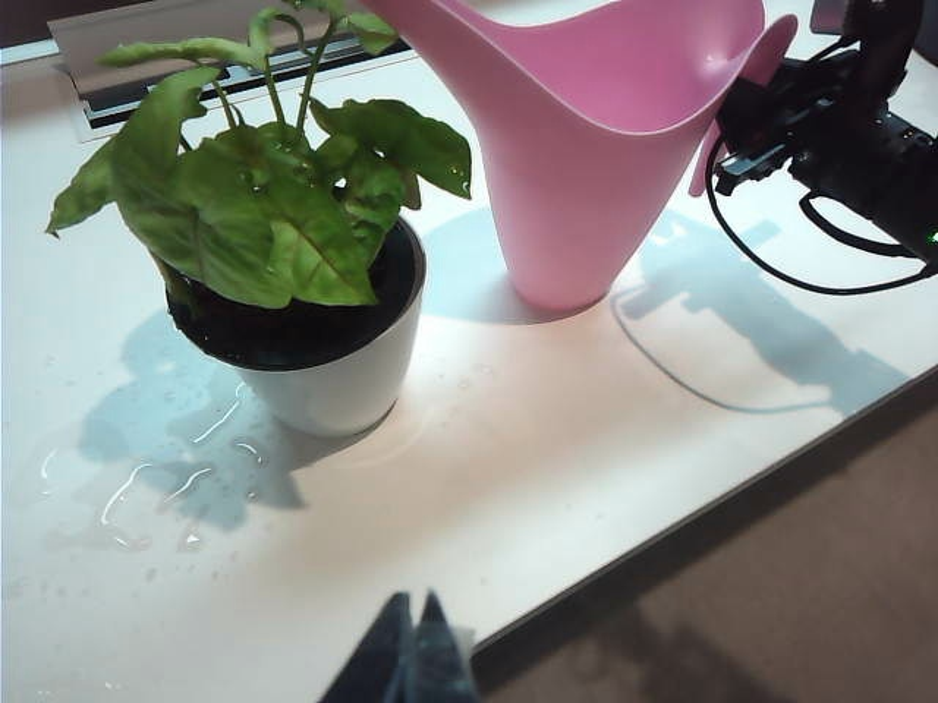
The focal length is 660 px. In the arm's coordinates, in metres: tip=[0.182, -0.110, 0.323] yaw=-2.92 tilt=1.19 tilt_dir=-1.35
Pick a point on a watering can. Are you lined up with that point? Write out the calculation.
Watering can: pixel (588, 201)
Where the gripper would land if lowered vertically: below the image
Error right in the image ≈ 0.074 m
Error up in the image ≈ 0.296 m
Image right, in the arm's axes = (cos(yaw), sin(yaw)) = (cos(-2.92), sin(-2.92)) = (-0.976, -0.220)
Image up, in the arm's axes = (-sin(yaw), cos(yaw)) = (0.220, -0.976)
Move = error right × image right + error up × image up = 0.074 × (-0.976, -0.220) + 0.296 × (0.220, -0.976) = (-0.007, -0.305) m
Target = tip + move = (0.182, -0.110) + (-0.007, -0.305) = (0.175, -0.415) m
Length of the move = √((-0.007)² + (-0.305)²) = 0.305 m
Lined up (within 0.02 m)? 0.305 ≥ 0.02, so no
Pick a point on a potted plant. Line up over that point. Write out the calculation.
Potted plant: pixel (308, 271)
Where the gripper would land if lowered vertically: below the image
Error right in the image ≈ -0.058 m
Error up in the image ≈ 0.158 m
Image right, in the arm's axes = (cos(yaw), sin(yaw)) = (cos(-2.92), sin(-2.92)) = (-0.976, -0.220)
Image up, in the arm's axes = (-sin(yaw), cos(yaw)) = (0.220, -0.976)
Move = error right × image right + error up × image up = -0.058 × (-0.976, -0.220) + 0.158 × (0.220, -0.976) = (0.091, -0.141) m
Target = tip + move = (0.182, -0.110) + (0.091, -0.141) = (0.273, -0.251) m
Length of the move = √(0.091² + (-0.141)²) = 0.168 m
Lined up before the move (within 0.02 m)? 0.168 ≥ 0.02, so no
